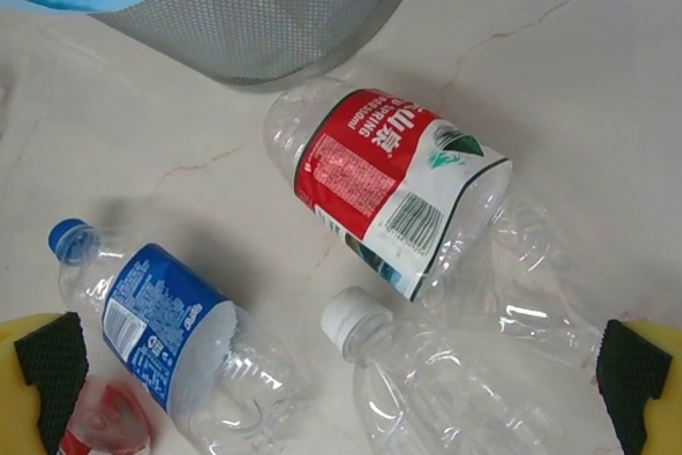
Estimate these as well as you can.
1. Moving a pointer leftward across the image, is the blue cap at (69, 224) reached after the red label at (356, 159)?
yes
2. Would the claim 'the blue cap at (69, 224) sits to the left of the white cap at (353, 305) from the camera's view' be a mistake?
no
